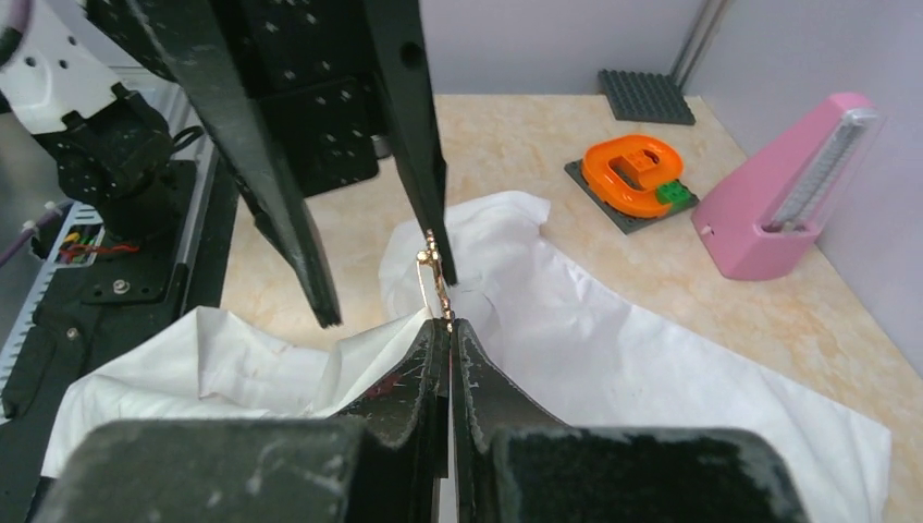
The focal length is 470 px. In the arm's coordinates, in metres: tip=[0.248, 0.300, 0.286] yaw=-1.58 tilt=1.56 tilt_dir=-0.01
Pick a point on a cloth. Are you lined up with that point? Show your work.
Cloth: pixel (613, 367)
Where the gripper would land, going straight down: (407, 514)
Gap right in the picture ≈ 0.187 m
Gap up in the picture ≈ 0.130 m
Picture right, in the arm's axes = (cos(yaw), sin(yaw)) = (cos(-1.58), sin(-1.58)) = (-0.009, -1.000)
Picture up, in the arm's axes = (-sin(yaw), cos(yaw)) = (1.000, -0.009)
Move = gap right * picture right + gap up * picture up = 0.187 * (-0.009, -1.000) + 0.130 * (1.000, -0.009) = (0.128, -0.188) m
Goal = tip + move = (0.248, 0.300) + (0.128, -0.188) = (0.376, 0.112) m
Length of the move = sqrt(0.128^2 + (-0.188)^2) = 0.227 m
Lined up (within 0.02 m)? 0.227 >= 0.02, so no
